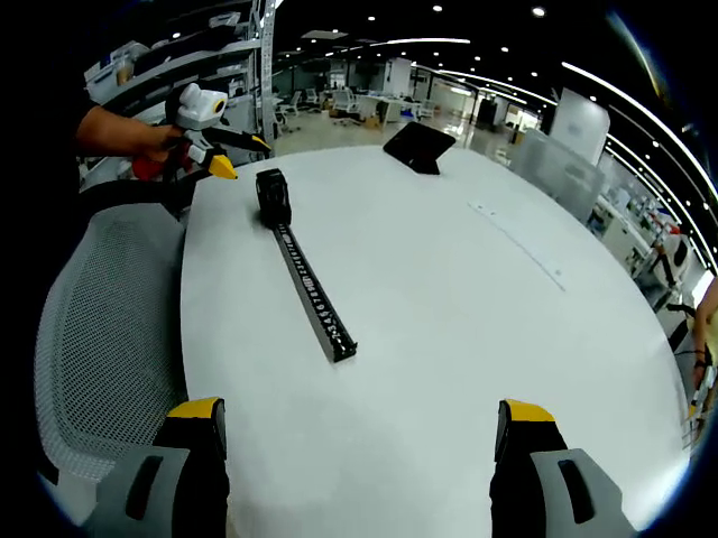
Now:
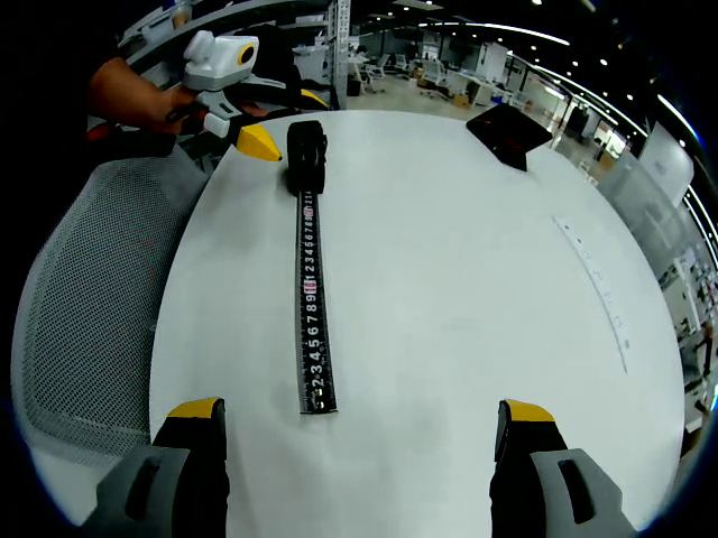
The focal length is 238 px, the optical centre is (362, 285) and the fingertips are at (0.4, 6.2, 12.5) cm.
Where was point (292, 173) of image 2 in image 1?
[264, 212]
